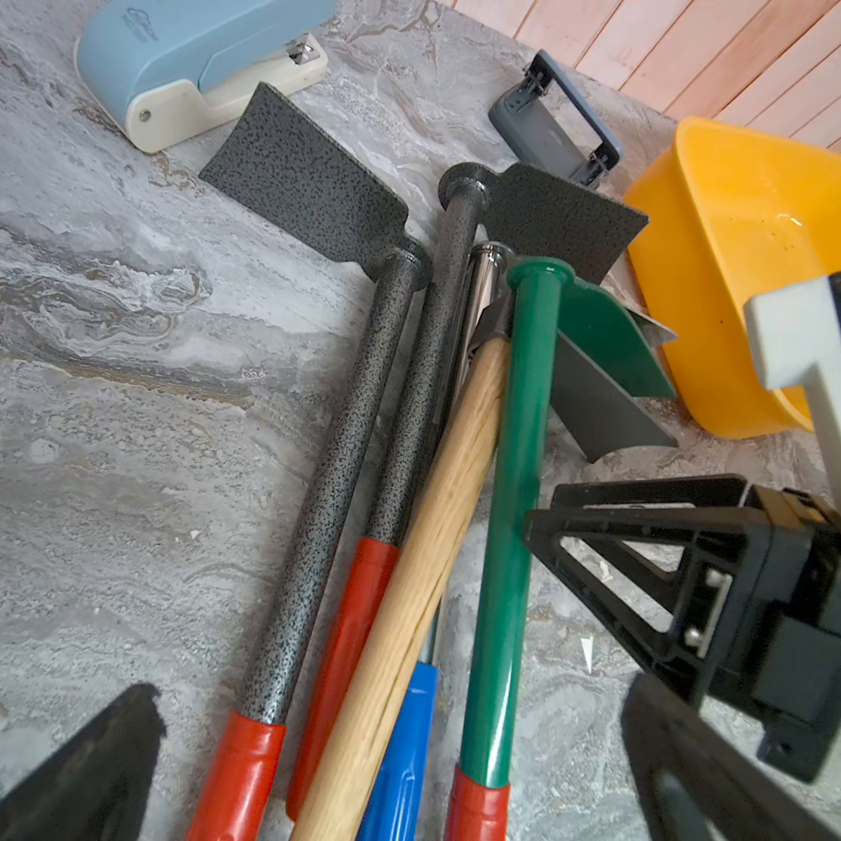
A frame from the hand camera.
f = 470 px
(1) If a scanner moves across this frame left to right, which of the green blade @ (611,340) or the wooden handle @ (427,544) gets scanned earlier?
(A) the wooden handle
(B) the green blade
Solution: (A)
(2) If the green blade @ (611,340) were nudged slightly to the right in the image, would the gap between it and the wooden handle @ (427,544) in the photo shrink?
(A) yes
(B) no
Solution: (B)
(3) Counting everything to the gripper's left as seen by the camera, is the small hoe @ (514,474) one of the things counted?
(A) no
(B) yes
Solution: (A)
